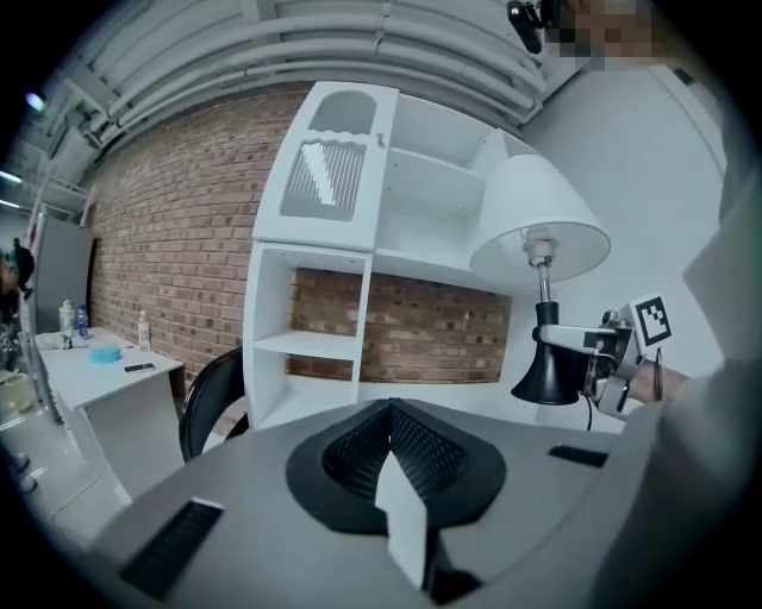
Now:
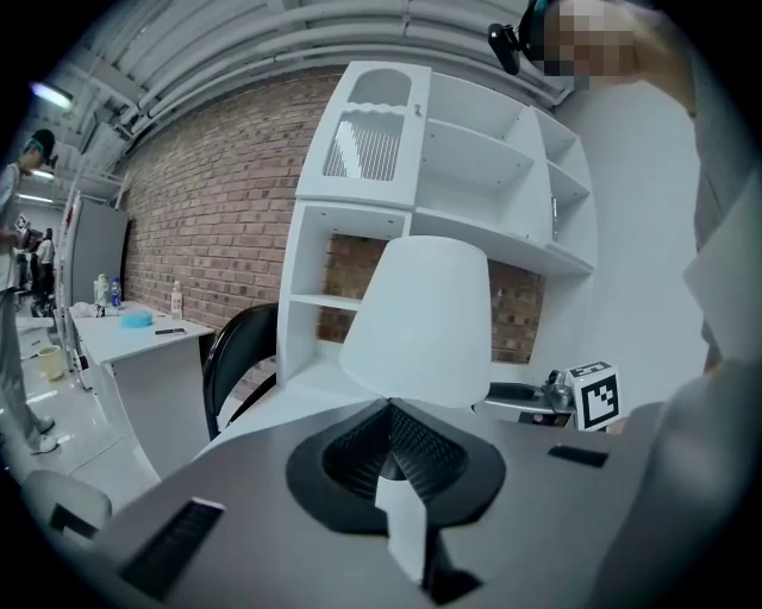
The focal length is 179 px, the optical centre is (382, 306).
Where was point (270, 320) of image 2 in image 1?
[236, 368]
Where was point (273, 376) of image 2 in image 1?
[245, 417]
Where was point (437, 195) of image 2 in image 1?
[402, 226]
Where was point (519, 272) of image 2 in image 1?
[485, 295]
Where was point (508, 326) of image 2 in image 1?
[477, 346]
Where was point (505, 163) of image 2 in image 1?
[470, 191]
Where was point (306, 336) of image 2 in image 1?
[274, 376]
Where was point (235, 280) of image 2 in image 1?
[200, 312]
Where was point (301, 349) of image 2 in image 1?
[270, 389]
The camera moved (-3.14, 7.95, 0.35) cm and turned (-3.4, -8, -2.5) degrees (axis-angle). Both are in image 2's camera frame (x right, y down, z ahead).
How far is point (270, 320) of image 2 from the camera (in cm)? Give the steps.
Match in image 1: (236, 368)
Lens distortion: too large to triangulate
Depth by eye ≈ 42.9 cm
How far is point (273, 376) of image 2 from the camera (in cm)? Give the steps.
Match in image 1: (245, 417)
Lens distortion: too large to triangulate
Depth by eye ≈ 50.8 cm
